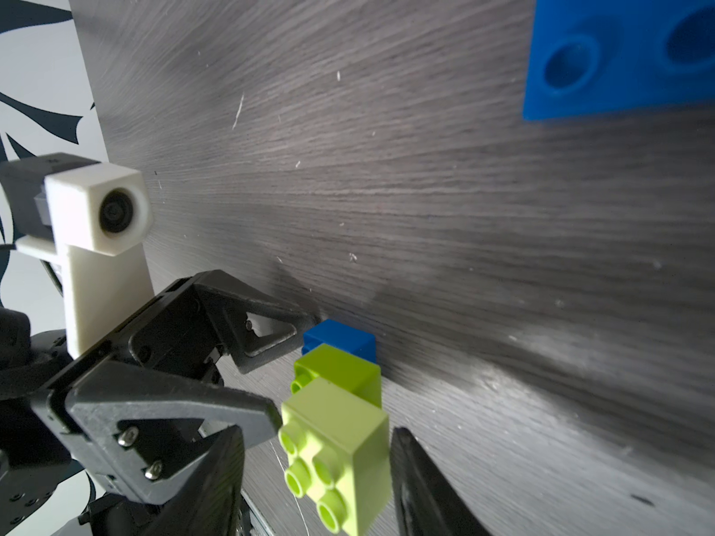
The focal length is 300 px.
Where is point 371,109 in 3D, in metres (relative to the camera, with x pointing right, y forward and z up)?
(0.004, 0.116, 0.056)

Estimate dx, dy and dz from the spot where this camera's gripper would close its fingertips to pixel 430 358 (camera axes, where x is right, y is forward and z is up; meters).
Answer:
(0.039, 0.033, 0.017)

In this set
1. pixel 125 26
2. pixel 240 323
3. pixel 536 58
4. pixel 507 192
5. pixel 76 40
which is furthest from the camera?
pixel 76 40

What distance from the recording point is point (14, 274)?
0.45 metres

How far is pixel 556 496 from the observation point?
0.351 ft

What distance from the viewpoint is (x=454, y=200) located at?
0.343ft

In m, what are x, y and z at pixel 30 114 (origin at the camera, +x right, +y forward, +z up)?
(-0.534, 0.434, 0.235)

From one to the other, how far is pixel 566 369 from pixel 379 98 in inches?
4.06

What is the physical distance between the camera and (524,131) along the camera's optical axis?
0.287 feet

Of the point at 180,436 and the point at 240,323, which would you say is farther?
the point at 240,323

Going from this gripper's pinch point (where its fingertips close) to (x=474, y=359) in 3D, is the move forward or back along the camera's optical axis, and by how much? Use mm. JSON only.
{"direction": "forward", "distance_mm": 20}

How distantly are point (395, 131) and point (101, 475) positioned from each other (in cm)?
19.8

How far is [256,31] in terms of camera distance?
0.484 feet

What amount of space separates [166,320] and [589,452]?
0.18 meters

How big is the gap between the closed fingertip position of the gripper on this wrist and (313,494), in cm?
2.3

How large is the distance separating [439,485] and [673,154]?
8.4cm

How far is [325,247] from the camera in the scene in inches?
5.99

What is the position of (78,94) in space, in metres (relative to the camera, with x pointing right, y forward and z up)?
(-0.483, 0.470, 0.281)

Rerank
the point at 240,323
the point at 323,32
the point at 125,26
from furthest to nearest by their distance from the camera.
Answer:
1. the point at 125,26
2. the point at 240,323
3. the point at 323,32

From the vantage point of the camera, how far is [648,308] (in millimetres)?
81

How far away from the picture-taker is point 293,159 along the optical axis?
15.2cm

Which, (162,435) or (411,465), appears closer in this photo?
(411,465)

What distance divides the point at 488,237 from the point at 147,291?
0.18 metres

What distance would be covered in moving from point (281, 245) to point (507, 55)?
13.3 cm

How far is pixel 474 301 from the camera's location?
10.9cm

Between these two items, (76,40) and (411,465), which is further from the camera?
(76,40)

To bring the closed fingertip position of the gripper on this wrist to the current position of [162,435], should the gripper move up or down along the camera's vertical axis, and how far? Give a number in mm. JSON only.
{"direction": "down", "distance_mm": 20}
